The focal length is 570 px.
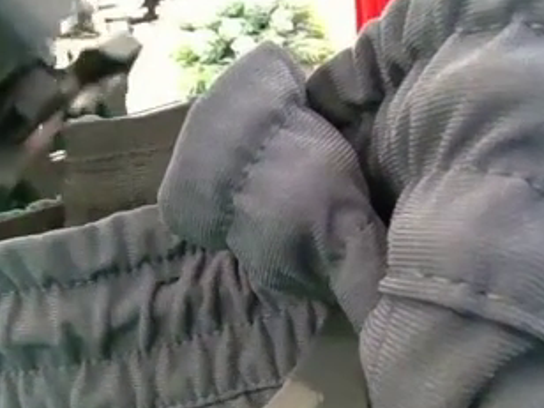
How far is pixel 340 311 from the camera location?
97 mm

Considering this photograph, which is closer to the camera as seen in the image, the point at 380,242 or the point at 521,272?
the point at 521,272

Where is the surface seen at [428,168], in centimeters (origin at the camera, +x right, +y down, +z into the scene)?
(2.1, -0.5, 7.7)

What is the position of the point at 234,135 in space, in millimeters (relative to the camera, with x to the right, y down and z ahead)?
(-6, -11, 97)

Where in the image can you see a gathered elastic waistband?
(96, 348)

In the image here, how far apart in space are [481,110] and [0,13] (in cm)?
22.3

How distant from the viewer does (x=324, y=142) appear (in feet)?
0.312

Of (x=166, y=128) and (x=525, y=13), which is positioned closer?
(x=525, y=13)

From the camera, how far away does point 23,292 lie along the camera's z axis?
0.134 metres

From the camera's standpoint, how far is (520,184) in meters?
0.069

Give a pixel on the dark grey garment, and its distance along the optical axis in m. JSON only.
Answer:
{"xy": [467, 207], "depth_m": 0.069}

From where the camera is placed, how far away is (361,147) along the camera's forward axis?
0.096 m

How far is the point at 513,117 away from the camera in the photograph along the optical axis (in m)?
0.070

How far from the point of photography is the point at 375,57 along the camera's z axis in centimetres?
9.3

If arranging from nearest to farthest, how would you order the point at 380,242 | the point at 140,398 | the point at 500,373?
the point at 500,373
the point at 380,242
the point at 140,398

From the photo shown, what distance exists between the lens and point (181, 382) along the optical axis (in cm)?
12.4

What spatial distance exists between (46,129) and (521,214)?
0.249 m

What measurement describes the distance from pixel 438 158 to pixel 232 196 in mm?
36

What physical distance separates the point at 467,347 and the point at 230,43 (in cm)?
40.5
